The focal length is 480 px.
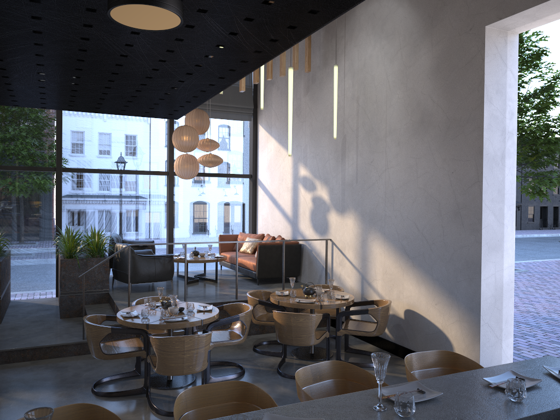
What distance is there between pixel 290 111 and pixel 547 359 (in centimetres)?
371

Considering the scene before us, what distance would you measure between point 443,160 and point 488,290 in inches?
59.6

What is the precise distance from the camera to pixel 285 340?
5.43m

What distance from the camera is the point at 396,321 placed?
249 inches

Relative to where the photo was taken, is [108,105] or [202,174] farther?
[202,174]

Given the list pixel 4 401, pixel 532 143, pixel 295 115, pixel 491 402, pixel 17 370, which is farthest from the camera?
pixel 532 143

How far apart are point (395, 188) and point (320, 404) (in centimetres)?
459

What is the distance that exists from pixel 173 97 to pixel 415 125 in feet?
16.1

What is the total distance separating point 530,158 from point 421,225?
32.9 ft

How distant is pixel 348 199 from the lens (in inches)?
289

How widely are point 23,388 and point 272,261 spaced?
14.0 feet

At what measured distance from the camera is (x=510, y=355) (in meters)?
5.28

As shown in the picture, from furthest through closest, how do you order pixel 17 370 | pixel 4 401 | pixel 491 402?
pixel 17 370, pixel 4 401, pixel 491 402

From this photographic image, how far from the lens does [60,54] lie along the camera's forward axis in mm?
1111

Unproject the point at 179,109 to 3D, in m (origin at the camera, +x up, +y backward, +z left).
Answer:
(0.36, -1.75, 0.36)

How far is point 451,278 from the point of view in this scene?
5444 mm

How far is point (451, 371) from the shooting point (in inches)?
119

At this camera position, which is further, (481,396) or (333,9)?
(481,396)

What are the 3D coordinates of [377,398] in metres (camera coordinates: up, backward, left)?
(-0.84, -2.16, -0.43)

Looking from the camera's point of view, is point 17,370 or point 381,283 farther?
point 381,283

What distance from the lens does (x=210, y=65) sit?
119cm

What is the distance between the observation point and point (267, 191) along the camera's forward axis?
1010cm

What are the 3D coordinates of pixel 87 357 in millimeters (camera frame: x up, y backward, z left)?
(-1851, -6070, 2413)
